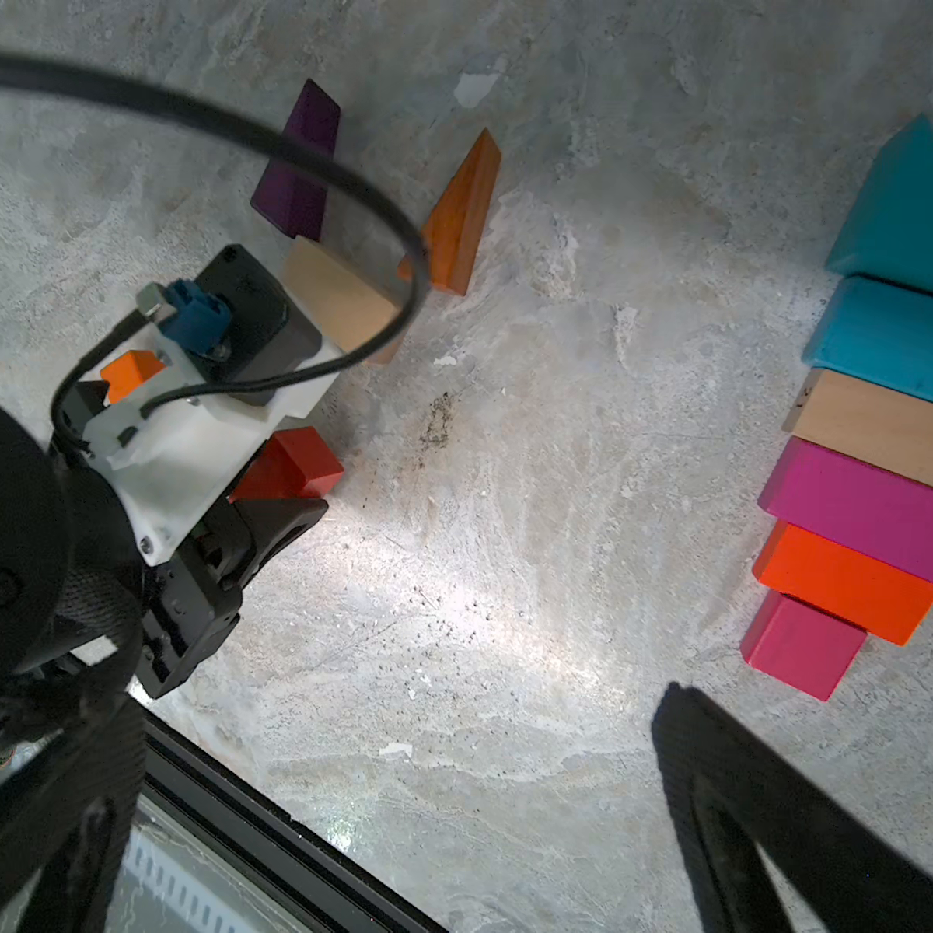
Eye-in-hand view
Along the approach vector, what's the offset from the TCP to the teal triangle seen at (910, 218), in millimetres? 124 mm along the approach axis.
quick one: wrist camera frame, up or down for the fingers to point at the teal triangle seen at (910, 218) Up in the wrist-cam view.
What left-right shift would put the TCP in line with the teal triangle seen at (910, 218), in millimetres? It comes to 167 mm right.
